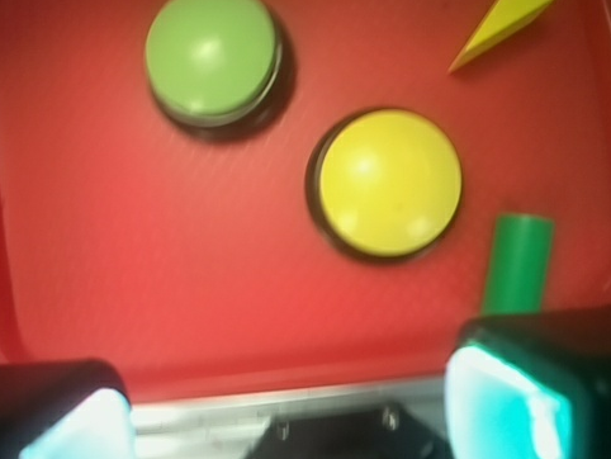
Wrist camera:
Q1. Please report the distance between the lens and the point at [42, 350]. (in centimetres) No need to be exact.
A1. 25

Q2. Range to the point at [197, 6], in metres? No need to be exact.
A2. 0.22

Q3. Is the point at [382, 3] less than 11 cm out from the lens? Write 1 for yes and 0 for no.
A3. 0

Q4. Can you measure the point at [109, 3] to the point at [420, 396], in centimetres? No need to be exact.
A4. 31

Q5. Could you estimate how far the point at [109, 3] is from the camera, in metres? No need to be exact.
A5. 0.25

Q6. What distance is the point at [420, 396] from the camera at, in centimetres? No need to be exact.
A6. 24

